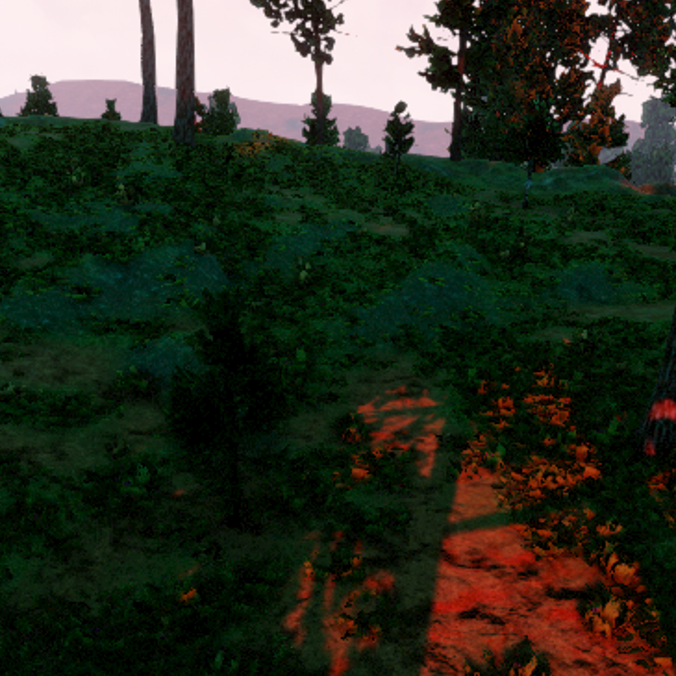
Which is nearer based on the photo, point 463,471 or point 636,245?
point 463,471

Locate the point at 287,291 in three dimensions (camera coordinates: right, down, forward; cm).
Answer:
(-137, -128, 1848)

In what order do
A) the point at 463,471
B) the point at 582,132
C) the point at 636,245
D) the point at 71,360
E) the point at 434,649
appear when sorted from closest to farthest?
the point at 434,649
the point at 463,471
the point at 71,360
the point at 636,245
the point at 582,132

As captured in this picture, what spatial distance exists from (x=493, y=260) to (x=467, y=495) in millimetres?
12507

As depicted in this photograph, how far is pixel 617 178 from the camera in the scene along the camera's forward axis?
3830cm

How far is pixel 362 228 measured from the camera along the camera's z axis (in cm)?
2262

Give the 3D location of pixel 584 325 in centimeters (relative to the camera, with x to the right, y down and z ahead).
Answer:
(721, -35, 1664)

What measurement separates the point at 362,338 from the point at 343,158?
836 inches

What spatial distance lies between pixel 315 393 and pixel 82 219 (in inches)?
497

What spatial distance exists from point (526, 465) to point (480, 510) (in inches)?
66.6

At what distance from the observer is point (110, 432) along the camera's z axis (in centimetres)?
1140

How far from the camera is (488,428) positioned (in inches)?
469

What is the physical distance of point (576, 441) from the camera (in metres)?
10.9

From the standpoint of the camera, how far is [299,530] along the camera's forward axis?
29.5 feet

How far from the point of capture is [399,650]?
269 inches

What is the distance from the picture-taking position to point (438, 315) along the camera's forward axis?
1771 centimetres

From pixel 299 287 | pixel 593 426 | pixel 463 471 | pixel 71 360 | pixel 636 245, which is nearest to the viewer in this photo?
pixel 463 471

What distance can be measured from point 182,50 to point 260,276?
617 inches

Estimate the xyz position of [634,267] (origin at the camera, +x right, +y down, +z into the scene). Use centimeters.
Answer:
(1097, -256, 2112)

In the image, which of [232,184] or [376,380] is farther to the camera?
[232,184]

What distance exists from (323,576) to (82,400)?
668 centimetres

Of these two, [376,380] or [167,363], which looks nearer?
[167,363]

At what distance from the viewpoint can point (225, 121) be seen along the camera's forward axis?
4654cm
